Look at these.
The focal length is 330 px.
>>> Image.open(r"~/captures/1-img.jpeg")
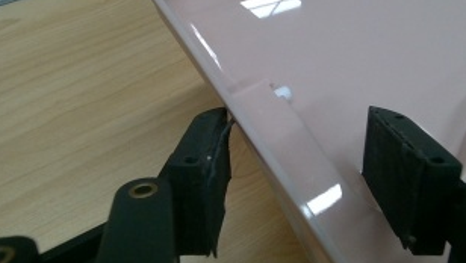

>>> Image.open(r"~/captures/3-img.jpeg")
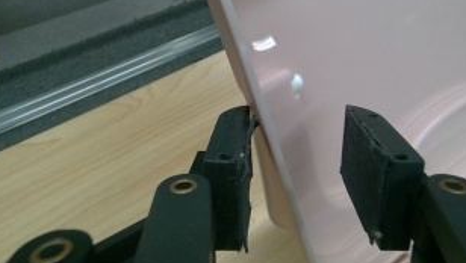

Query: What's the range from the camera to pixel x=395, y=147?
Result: 7.4 centimeters
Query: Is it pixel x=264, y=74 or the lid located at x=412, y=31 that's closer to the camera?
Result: pixel x=264, y=74
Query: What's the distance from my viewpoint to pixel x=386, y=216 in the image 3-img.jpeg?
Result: 7.4 centimeters
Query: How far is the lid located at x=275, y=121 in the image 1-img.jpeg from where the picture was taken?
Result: 9.4 centimeters
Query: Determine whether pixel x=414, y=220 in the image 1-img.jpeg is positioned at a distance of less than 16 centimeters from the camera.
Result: yes
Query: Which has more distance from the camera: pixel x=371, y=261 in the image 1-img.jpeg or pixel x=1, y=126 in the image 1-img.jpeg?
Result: pixel x=1, y=126 in the image 1-img.jpeg
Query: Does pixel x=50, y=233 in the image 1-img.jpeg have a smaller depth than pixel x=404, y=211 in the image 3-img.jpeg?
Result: no
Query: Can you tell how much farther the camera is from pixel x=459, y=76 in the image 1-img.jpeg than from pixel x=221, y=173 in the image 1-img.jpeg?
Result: 4.9 centimeters
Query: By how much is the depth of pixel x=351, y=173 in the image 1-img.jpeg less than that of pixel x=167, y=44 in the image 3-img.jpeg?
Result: 119.5 centimeters
